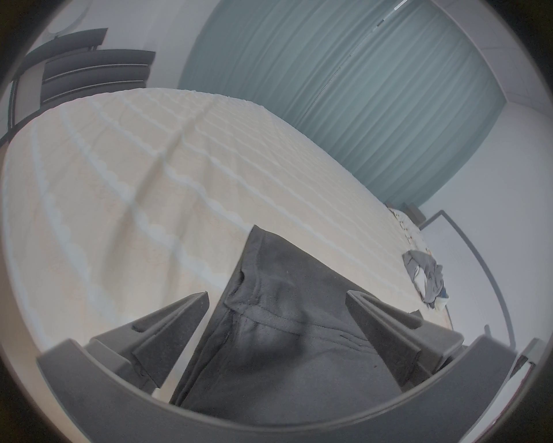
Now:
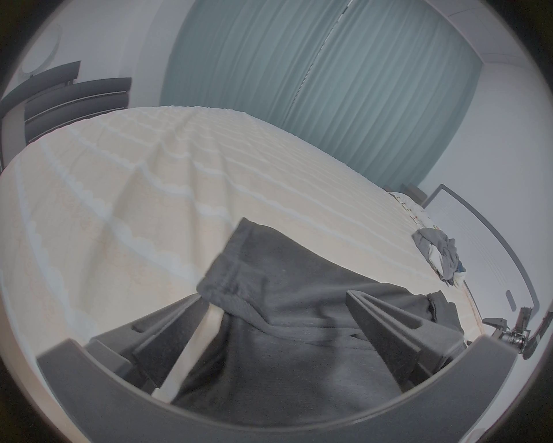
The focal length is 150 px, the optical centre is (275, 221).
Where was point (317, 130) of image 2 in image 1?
[330, 136]
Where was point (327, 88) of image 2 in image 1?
[348, 97]
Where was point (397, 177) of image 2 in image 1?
[400, 195]
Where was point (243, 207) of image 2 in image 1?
[253, 210]
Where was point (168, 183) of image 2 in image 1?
[189, 177]
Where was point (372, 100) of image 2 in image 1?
[389, 116]
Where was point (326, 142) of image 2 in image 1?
[337, 149]
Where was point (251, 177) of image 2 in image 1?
[263, 180]
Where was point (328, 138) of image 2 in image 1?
[340, 145]
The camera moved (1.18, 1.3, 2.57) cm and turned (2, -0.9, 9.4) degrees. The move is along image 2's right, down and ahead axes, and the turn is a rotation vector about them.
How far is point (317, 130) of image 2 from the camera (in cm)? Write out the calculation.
Same point in image 1: (330, 136)
Lens distortion: too large to triangulate
Depth ≈ 130.9 cm
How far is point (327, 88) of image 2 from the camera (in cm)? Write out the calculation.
Same point in image 1: (348, 97)
Lens distortion: too large to triangulate
Depth ≈ 105.8 cm
